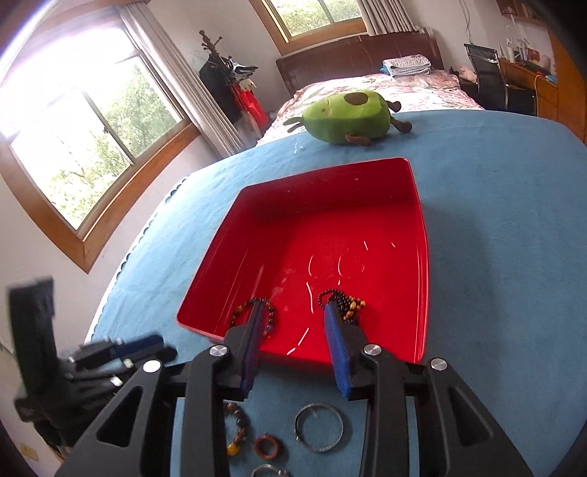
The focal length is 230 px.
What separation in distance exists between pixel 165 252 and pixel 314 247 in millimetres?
382

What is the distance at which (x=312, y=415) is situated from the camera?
0.554ft

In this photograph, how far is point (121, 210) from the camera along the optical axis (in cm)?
114.7

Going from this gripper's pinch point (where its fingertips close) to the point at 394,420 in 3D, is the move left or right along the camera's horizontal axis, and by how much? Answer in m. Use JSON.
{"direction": "right", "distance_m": 0.026}

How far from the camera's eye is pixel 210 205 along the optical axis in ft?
1.705

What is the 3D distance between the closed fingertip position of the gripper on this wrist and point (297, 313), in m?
0.122

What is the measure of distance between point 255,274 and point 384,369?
0.259 m

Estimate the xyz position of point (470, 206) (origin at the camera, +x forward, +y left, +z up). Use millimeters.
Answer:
(221, -228, 57)

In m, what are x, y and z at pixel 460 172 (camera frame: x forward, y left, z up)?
(0.258, -0.254, 0.119)

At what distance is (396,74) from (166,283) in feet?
7.331

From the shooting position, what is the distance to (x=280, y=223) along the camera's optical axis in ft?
1.169

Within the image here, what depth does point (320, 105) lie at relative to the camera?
387mm

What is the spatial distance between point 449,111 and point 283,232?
496 millimetres

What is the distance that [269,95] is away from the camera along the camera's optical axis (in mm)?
2251

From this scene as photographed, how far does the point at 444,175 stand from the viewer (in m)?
0.268

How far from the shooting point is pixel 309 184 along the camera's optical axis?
30.6cm

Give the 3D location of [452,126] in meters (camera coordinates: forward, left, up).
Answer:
(0.326, -0.328, 0.255)

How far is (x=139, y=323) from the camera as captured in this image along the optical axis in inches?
14.22

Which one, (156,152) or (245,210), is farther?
(156,152)

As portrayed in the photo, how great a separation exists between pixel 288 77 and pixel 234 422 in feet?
9.302

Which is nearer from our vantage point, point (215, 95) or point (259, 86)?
point (215, 95)

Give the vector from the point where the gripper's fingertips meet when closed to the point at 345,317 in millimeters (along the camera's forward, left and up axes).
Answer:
(75, -48, -28)

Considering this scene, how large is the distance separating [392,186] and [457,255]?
120 mm

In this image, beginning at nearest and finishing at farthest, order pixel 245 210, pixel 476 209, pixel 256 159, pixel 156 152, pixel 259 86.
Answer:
pixel 476 209 → pixel 245 210 → pixel 256 159 → pixel 156 152 → pixel 259 86

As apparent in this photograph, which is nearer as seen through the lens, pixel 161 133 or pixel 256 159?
pixel 256 159

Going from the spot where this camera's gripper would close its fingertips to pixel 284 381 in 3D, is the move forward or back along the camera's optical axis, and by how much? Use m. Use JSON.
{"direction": "forward", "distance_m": 0.074}

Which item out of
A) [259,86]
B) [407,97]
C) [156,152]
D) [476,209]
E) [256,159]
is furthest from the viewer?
[259,86]
